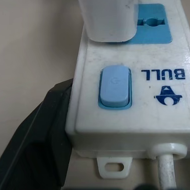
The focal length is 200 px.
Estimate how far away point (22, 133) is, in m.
0.063
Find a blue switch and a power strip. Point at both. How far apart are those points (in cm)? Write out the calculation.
Blue switch: at (115, 86), depth ≈ 7.7 cm
Power strip: at (167, 64), depth ≈ 8.7 cm
Gap in the image plane ≈ 2.4 cm
Depth gap = 8.7 − 7.7 = 1.0 cm
Distance = √(gap in the image plane² + depth gap²) = √(2.4² + 1.0²) = 2.6 cm
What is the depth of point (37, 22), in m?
0.156
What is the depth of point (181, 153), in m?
0.076
